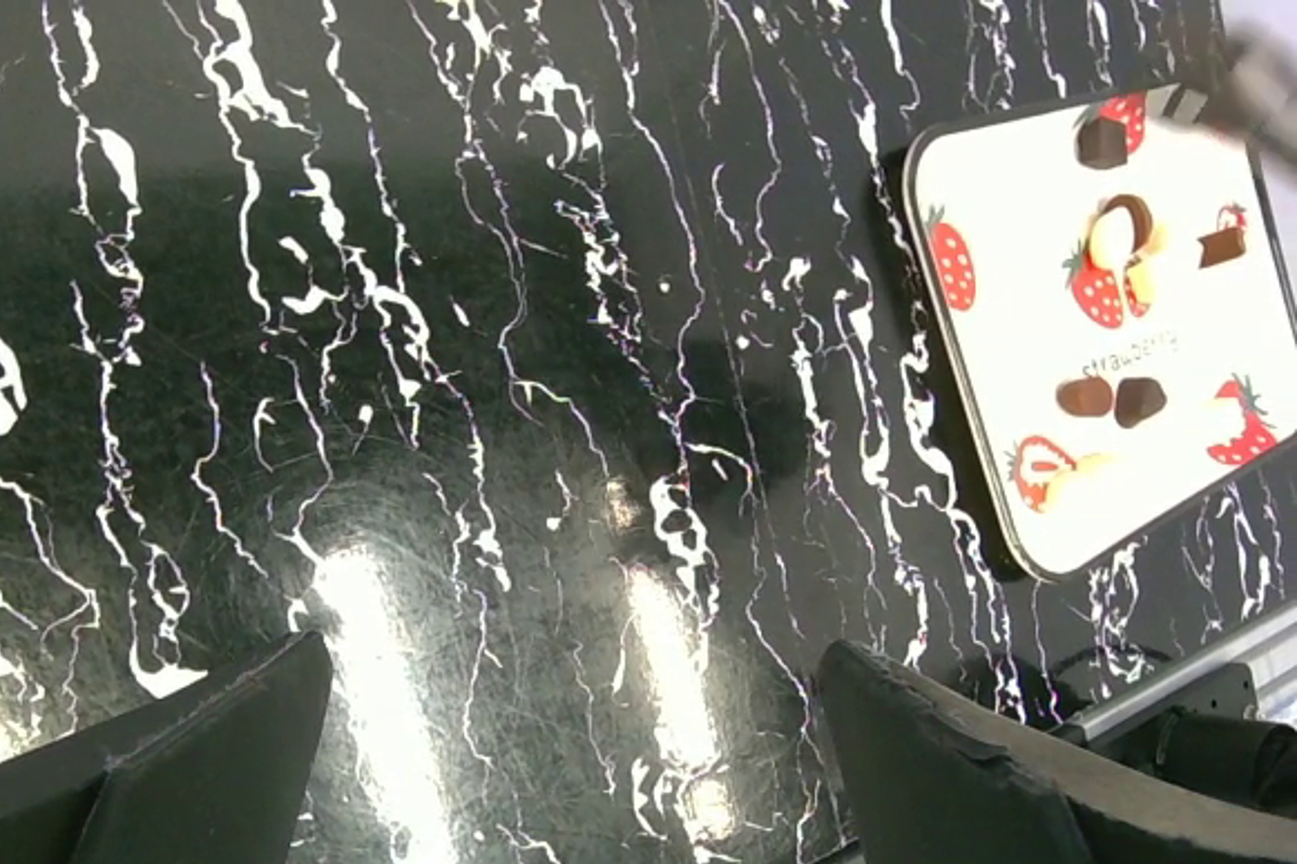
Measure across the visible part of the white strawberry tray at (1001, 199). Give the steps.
True size ≈ 26.6 cm
Edge pixels: (1057, 105), (1173, 509)
Apparent size = √((1173 - 1057)² + (509 - 105)²) = 420 px
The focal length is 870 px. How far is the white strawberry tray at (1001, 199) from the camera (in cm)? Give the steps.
Distance = focal length · true size / apparent size = 870 · 26.6 / 420 = 55.1 cm
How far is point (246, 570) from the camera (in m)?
0.321
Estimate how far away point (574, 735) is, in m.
0.376
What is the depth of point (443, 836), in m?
0.349
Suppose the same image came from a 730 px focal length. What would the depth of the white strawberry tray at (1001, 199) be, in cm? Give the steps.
Distance = focal length · true size / apparent size = 730 · 26.6 / 420 = 46.2 cm
